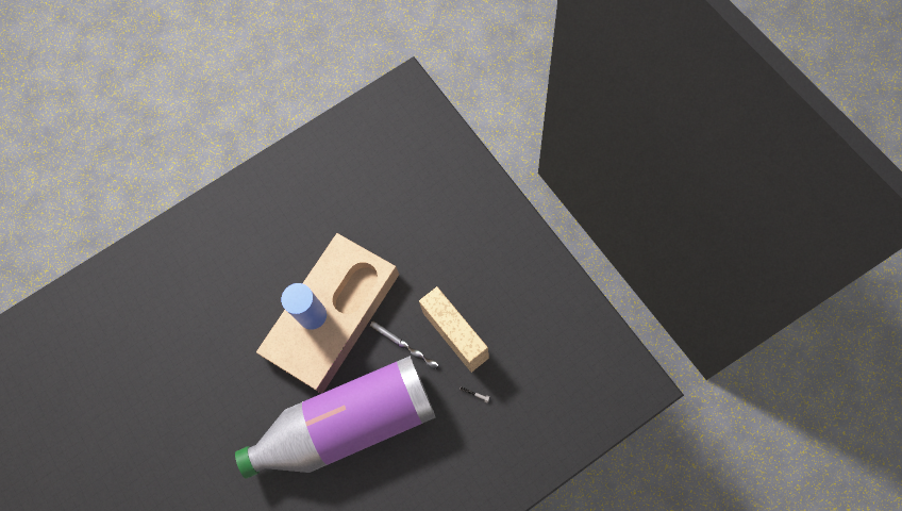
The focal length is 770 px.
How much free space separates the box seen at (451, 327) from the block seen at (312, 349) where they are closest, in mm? roughly 49 millimeters
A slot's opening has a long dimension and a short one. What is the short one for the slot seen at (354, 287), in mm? roughly 34 millimeters
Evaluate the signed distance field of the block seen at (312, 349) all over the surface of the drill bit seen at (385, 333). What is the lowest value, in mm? roughly 4 millimeters
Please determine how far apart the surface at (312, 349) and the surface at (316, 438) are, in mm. roughly 106 millimeters
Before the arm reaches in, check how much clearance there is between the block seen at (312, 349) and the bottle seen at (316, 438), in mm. roughly 8 millimeters
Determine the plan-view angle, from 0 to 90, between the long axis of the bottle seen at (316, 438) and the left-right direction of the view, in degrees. roughly 23 degrees
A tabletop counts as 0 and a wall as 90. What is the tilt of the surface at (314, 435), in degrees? roughly 15 degrees
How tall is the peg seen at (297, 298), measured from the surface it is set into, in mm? roughly 68 millimeters
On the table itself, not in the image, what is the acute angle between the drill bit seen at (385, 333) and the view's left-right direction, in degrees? roughly 34 degrees
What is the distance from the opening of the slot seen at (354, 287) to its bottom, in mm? roughly 19 millimeters
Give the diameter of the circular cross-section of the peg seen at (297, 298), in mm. roughly 32 millimeters
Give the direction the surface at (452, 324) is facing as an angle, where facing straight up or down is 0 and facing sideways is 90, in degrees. roughly 0 degrees
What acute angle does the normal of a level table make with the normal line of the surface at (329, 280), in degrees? roughly 0 degrees
